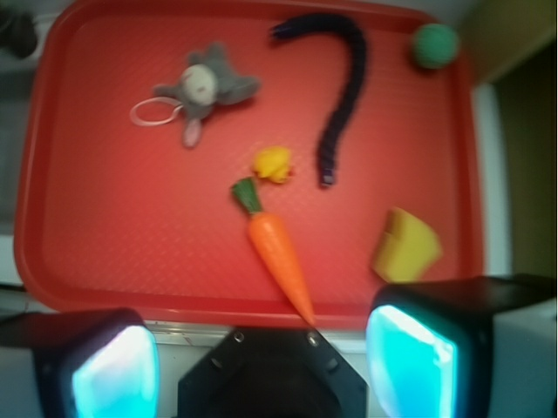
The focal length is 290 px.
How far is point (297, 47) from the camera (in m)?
0.27
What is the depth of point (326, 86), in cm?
26.2
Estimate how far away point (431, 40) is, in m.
0.24
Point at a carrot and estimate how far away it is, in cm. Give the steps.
Location: (268, 234)
Endpoints: (241, 180), (313, 324)
Size in pixels = √((313 − 241)² + (324 − 180)²) = 161 px
Physical size ≈ 12.9 cm
Distance = focal length × physical size ÷ size in pixels = 290 × 12.9 ÷ 161 = 23.2 cm
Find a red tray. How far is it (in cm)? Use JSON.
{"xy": [131, 221], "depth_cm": 24.4}
